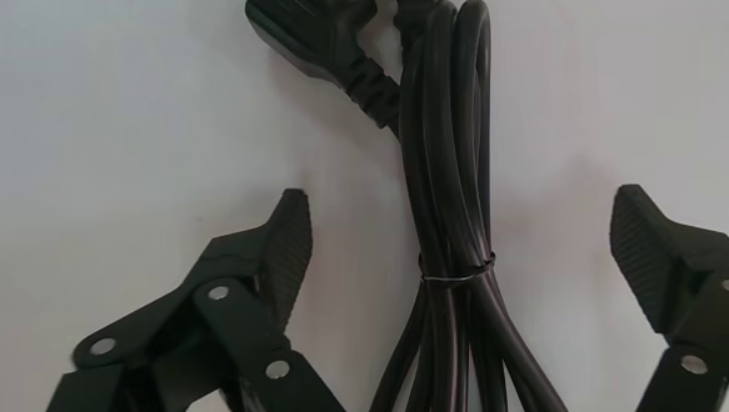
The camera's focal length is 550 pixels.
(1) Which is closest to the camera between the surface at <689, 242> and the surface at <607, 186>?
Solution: surface at <689, 242>
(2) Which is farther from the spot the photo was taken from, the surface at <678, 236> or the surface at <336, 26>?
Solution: surface at <336, 26>
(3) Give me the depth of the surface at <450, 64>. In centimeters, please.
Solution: 14.2
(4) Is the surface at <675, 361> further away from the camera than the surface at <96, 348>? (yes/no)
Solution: no
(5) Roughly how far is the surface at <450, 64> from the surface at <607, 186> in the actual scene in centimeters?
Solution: 6.8
